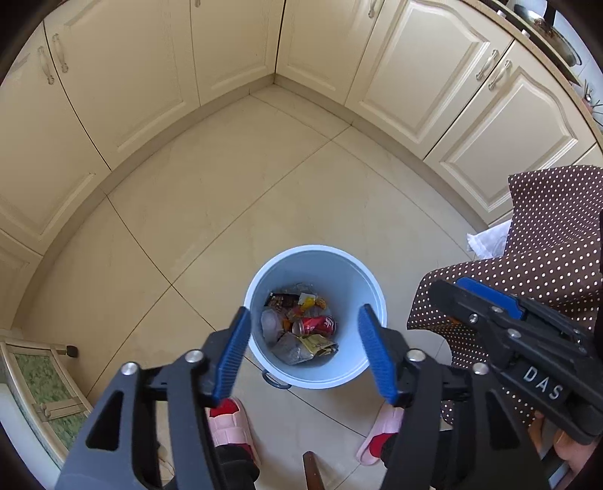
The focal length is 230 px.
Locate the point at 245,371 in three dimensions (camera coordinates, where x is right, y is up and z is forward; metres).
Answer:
(-0.149, -0.306, 0.528)

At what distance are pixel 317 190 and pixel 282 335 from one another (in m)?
0.473

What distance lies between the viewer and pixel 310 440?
0.481 metres

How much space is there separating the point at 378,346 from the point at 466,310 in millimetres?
55

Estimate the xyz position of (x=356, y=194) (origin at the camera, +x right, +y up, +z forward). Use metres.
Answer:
(0.183, 0.200, 0.772)

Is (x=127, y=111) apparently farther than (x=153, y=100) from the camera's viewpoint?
No

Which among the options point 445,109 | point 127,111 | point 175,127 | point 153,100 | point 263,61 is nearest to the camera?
point 127,111

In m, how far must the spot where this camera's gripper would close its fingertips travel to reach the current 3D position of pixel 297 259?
0.284

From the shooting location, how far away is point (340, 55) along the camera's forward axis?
641 mm

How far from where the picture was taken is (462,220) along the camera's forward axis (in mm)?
841

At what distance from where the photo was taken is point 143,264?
0.571 meters

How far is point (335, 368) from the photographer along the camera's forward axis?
0.391 metres

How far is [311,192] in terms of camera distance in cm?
74.5

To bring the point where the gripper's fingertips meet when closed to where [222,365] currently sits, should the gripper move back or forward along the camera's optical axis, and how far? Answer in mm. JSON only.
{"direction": "back", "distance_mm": 58}

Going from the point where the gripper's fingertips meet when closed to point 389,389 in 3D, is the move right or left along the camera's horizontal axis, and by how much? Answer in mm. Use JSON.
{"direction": "right", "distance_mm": 29}

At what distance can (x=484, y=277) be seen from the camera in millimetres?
245

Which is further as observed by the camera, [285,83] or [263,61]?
[285,83]

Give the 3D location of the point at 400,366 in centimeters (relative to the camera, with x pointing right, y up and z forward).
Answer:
(3.5, -4.1, 7.1)

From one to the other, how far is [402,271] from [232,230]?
21.39 inches

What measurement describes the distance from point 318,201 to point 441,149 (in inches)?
20.41

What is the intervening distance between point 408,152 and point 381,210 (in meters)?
0.313

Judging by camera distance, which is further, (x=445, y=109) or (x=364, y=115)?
(x=364, y=115)

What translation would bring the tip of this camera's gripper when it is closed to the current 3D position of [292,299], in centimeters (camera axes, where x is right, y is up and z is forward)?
(-2.7, -8.1, 42.7)

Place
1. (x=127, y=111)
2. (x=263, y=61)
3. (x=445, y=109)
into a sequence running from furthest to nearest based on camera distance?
(x=263, y=61), (x=445, y=109), (x=127, y=111)

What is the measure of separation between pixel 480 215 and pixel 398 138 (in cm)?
46.9

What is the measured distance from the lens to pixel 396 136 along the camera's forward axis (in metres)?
0.794

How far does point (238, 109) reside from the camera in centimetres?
84.4
